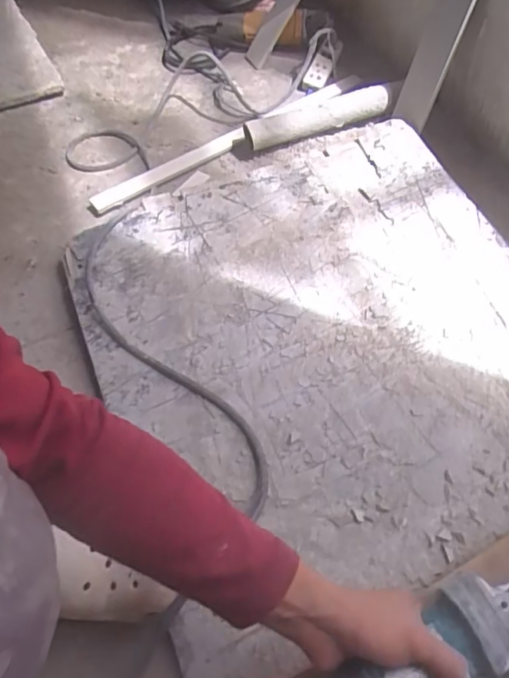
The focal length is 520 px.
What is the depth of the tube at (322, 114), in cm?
91.6
